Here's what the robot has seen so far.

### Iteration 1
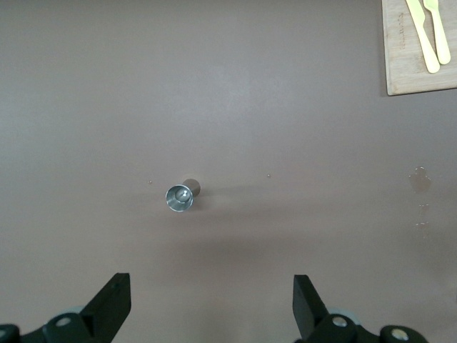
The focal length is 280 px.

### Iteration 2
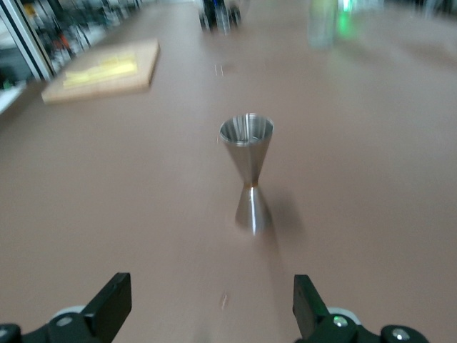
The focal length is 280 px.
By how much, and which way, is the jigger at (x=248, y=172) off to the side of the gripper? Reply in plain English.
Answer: To line the gripper up with the jigger at (x=248, y=172), it needs to move 2.6 cm to the right.
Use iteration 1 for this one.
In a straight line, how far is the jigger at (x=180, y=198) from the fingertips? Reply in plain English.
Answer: The jigger at (x=180, y=198) is located 34.5 cm from the end effector's fingertips.
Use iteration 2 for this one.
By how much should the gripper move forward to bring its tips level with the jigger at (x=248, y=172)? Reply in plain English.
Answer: Moving straight along its axis, the tool tip reaches the level of the jigger at (x=248, y=172) after 9.9 cm.
